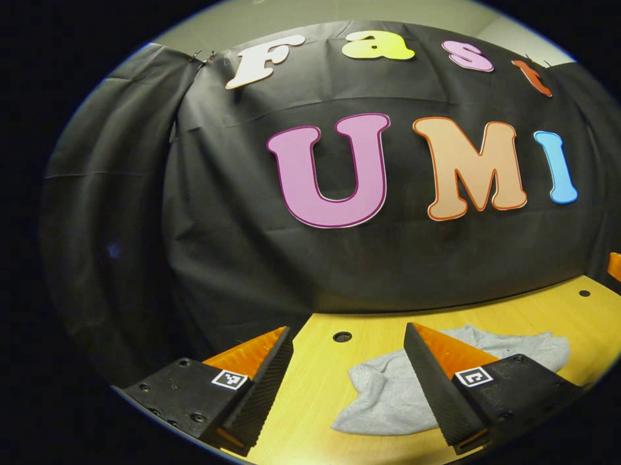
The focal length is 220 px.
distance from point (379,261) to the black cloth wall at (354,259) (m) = 0.063
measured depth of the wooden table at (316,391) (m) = 0.326
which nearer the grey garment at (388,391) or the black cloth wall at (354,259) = grey garment
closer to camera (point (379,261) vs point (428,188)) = point (428,188)
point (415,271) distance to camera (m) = 0.489
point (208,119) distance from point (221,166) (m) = 0.235
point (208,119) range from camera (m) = 0.571
